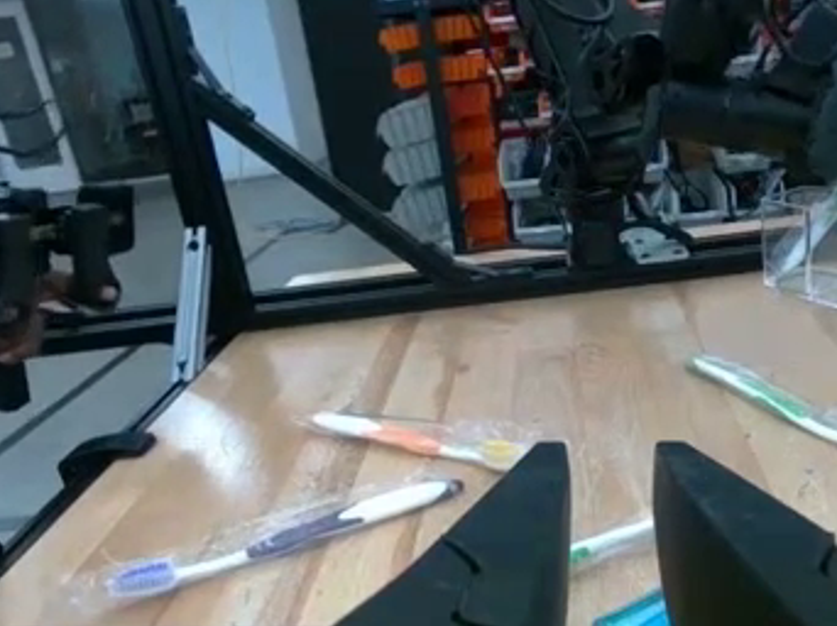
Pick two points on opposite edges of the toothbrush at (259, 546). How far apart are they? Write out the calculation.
True size ≈ 18.3 cm
Opposite edges: (109, 589), (460, 490)
Size in the image = √((460 − 109)² + (589 − 490)²) = 365 px
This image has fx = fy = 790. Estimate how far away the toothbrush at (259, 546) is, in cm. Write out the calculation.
Distance = focal length × true size / size in the image = 790 × 18.3 / 365 = 39.6 cm
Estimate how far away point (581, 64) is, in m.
0.659
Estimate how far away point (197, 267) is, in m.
0.710
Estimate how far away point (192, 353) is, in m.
0.676
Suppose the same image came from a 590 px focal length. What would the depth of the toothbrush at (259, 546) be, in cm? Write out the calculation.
Distance = focal length × true size / size in the image = 590 × 18.3 / 365 = 29.6 cm
